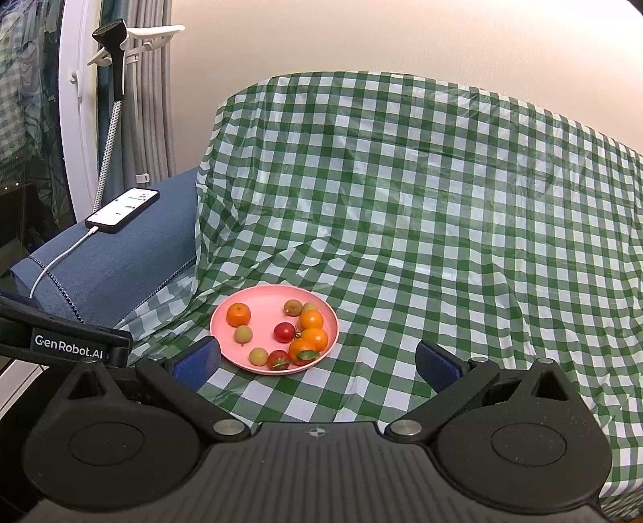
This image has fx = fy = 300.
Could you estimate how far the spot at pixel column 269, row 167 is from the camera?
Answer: 72.5 cm
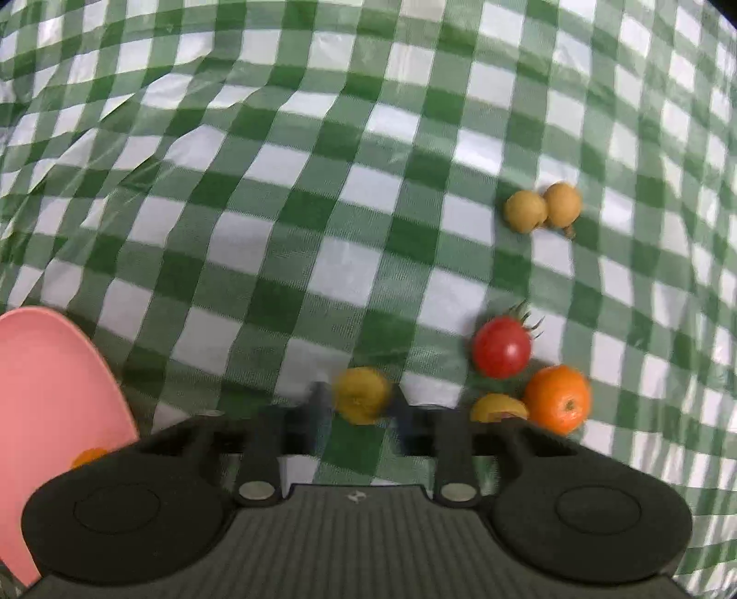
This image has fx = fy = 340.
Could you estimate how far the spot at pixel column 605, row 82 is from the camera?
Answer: 17.3 cm
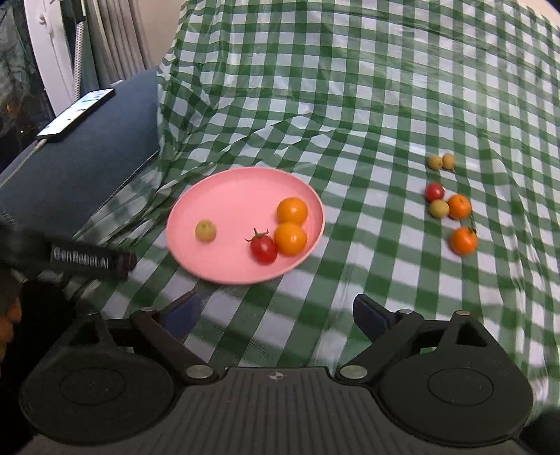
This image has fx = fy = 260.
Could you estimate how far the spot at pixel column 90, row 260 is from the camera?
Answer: 12.5 cm
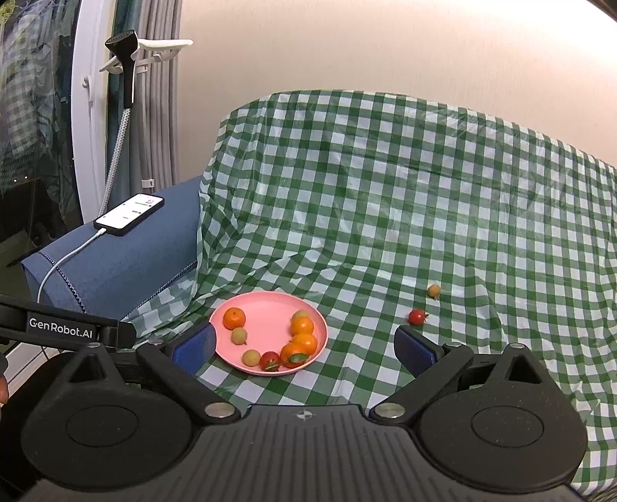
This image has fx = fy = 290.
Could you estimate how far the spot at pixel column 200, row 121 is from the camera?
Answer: 101.1 cm
